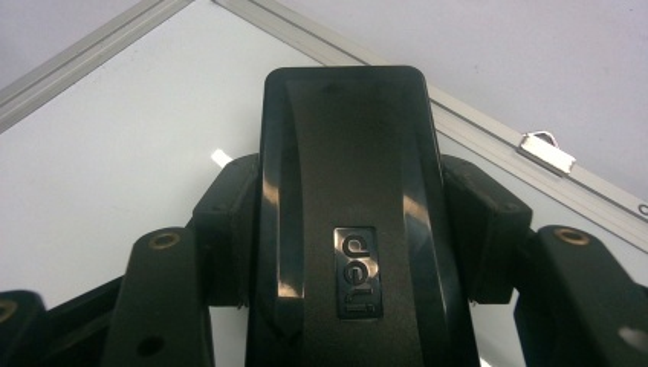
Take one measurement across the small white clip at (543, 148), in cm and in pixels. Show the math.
Real size ≈ 1.9 cm
Opposite edges: (522, 136), (571, 164)
Size in the image = √((571 - 522)² + (164 - 136)²) = 56 px
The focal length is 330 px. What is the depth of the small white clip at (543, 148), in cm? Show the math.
Distance from the camera = focal length × real size / size in the image = 330 × 1.9 / 56 = 11.2 cm
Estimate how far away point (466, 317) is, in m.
0.070
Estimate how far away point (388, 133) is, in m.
0.089
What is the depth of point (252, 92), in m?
0.136
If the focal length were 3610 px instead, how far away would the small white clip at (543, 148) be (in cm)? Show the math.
Distance from the camera = focal length × real size / size in the image = 3610 × 1.9 / 56 = 122.5 cm
